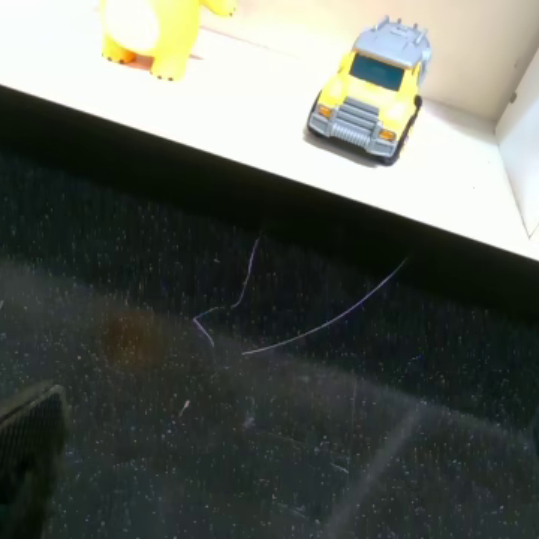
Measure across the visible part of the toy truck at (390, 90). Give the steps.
Real span ≈ 5.7 cm
Opposite edges: (339, 68), (420, 103)
Span in pixels = √((420 − 339)² + (103 − 68)²) = 88 px
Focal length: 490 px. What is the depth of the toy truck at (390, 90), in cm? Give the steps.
Distance from the camera = focal length × real span / span in pixels = 490 × 5.7 / 88 = 31.7 cm
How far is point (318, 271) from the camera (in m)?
0.366
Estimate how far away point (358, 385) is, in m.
0.291
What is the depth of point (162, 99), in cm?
32.0
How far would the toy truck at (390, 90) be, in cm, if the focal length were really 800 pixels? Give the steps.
Distance from the camera = focal length × real span / span in pixels = 800 × 5.7 / 88 = 51.8 cm
